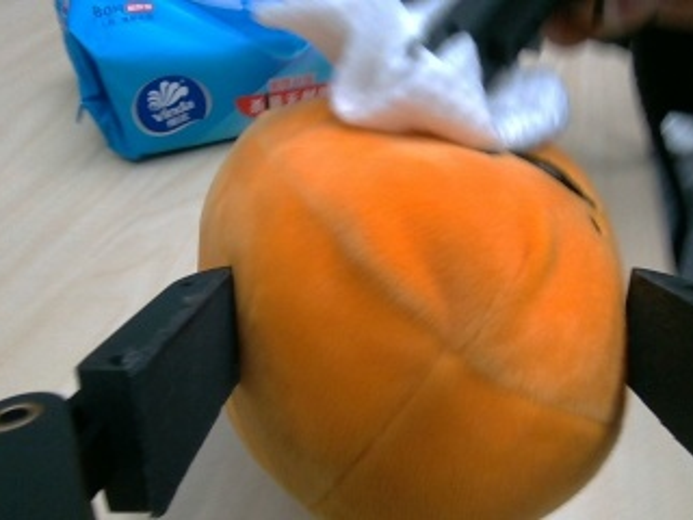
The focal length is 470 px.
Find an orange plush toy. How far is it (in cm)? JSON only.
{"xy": [416, 315], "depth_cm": 6.9}
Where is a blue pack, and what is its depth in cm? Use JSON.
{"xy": [178, 74], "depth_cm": 22.4}
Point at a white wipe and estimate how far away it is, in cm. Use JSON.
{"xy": [416, 74], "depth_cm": 8.8}
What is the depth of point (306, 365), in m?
0.075
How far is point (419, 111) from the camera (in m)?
0.091
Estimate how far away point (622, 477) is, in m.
0.161
